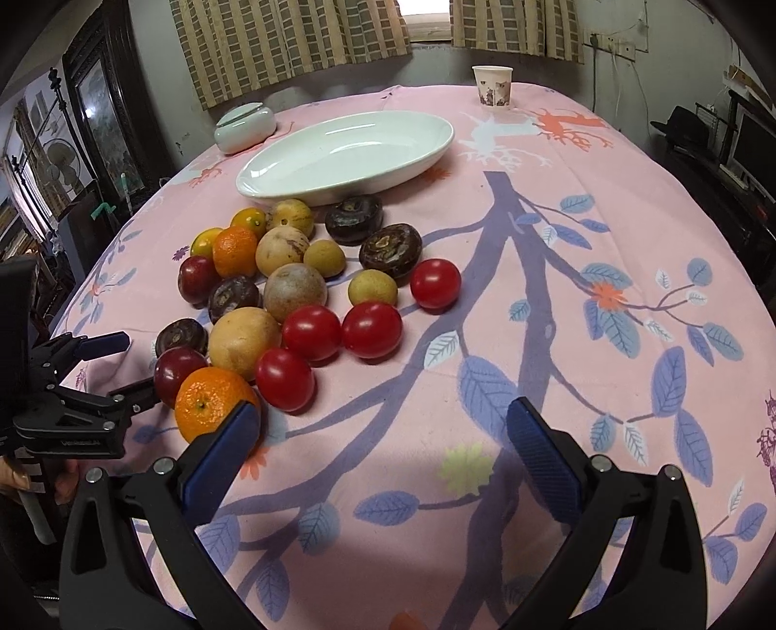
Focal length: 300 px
Edge to edge, the red tomato at pixel (370, 324) spans 30 millimetres.
The depth of the orange at pixel (208, 392) is 118 millimetres.
Between the red tomato at pixel (370, 324) and the white plate, the one lying at greater depth is the white plate.
